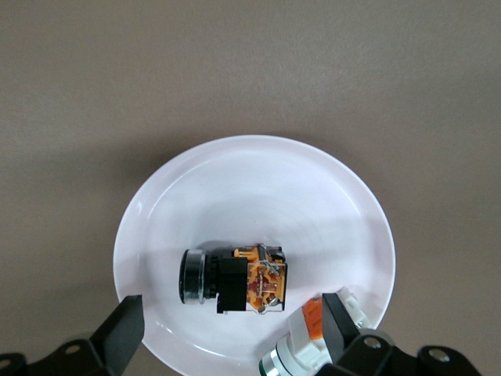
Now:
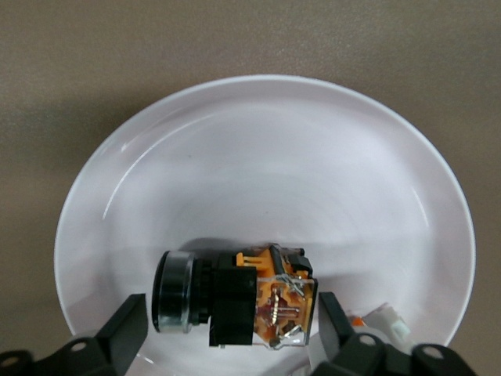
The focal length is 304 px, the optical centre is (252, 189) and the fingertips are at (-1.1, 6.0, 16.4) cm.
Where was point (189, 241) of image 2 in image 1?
[201, 243]
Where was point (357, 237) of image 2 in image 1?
[318, 237]
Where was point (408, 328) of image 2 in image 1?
[357, 302]
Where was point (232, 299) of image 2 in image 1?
[231, 278]
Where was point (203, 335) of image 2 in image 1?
[213, 305]
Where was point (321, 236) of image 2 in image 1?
[293, 237]
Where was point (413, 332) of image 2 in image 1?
[362, 304]
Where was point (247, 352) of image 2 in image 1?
[243, 317]
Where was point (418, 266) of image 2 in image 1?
[362, 257]
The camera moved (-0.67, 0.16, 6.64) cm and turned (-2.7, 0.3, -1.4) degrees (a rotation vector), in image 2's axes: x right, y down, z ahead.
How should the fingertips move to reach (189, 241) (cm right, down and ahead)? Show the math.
In image 1: (201, 243)
Lens distortion: small
With the camera's turn undone = (201, 243) rotated by (2.7, -0.3, 1.4) degrees = (199, 227)
Parallax in y = 227 - 241 = -14 px
Pixels from centre = 227 - 189 = 38 px
Depth = (focal length · move down - pixels from centre · move ahead) / parallax = (304 · 0.16 - 38 · 6.64) / (-14) = (48.64 - 252.32) / (-14) = -203.68 / (-14) = 14.5 cm
Right of the camera = (x - centre x) · depth / focal length = (189 - 252) · 14.5 / 304 = -3.0 cm
Down from the camera = (y - centre y) · depth / focal length = (241 - 189) · 14.5 / 304 = 2.5 cm
Offset = (right, down, depth) - fingertips = (-3.0, 2.5, 14.5) - (-1.1, 6.0, 16.4) = (-1.9, -3.5, -1.9) cm
Between the fingers? no
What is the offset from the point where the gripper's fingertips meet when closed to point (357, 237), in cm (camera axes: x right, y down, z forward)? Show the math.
In image 1: (318, 237)
Lens distortion: small
With the camera's turn undone = (318, 237) rotated by (2.7, -0.3, 1.4) degrees = (315, 224)
Parallax in x = 315 - 357 = -42 px
Pixels from centre = 315 - 252 = 63 px
Depth = (focal length · move right - pixels from centre · move ahead) / parallax = (304 · (-0.67) - 63 · 6.64) / (-42) = (-203.68 - 418.32) / (-42) = -622 / (-42) = 14.8 cm
Right of the camera = (x - centre x) · depth / focal length = (357 - 252) · 14.8 / 304 = 5.1 cm
Down from the camera = (y - centre y) · depth / focal length = (237 - 189) · 14.8 / 304 = 2.3 cm
Offset = (right, down, depth) - fingertips = (5.1, 2.3, 14.8) - (-1.1, 6.0, 16.4) = (6.2, -3.7, -1.6) cm
Between the fingers? no
